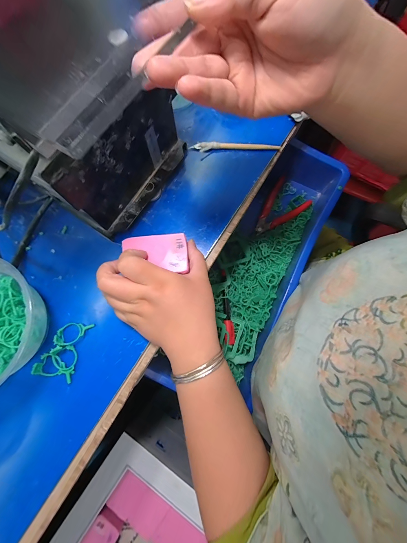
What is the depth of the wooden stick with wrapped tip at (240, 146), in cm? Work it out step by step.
Endpoints: (188, 147), (281, 147)
Actual size ~ 12.2 cm
Size in pixels = 281 - 188 = 93 px
Focal length ~ 230 px
Distance = focal length * actual size / size in pixels = 230 * 12.2 / 93 = 30.2 cm
